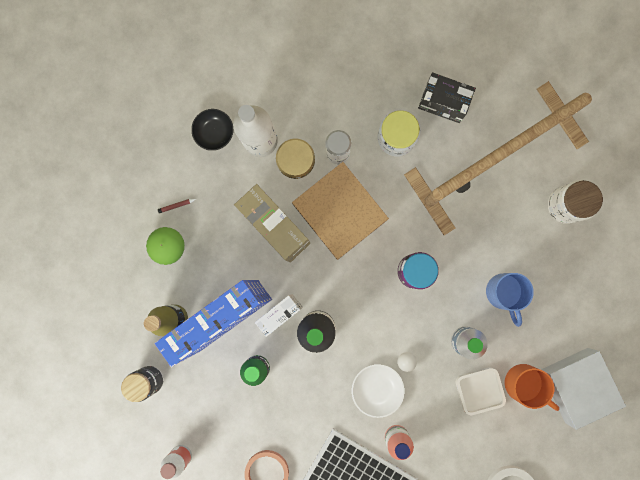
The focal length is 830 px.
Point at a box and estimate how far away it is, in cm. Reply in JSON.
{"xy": [272, 223], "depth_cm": 161.0}
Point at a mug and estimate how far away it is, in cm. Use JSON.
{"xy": [510, 294], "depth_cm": 181.1}
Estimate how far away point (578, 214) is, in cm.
168.7
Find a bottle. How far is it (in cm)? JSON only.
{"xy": [175, 462], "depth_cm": 168.7}
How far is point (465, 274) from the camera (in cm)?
181.9
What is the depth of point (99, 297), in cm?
182.9
